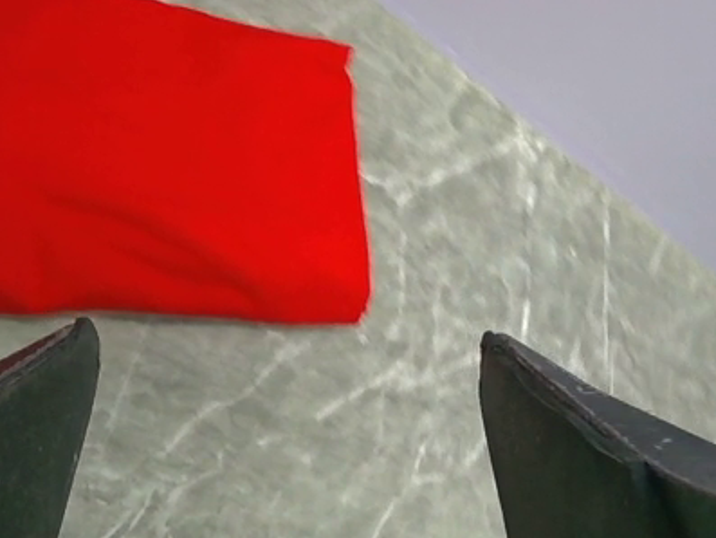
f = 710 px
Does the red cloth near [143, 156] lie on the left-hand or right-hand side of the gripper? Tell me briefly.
Going by the photo, left.
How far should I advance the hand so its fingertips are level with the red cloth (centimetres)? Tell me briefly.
Roughly 22.7 cm.
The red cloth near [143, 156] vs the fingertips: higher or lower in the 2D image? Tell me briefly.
In the 2D image, the red cloth near [143, 156] appears higher than the fingertips.
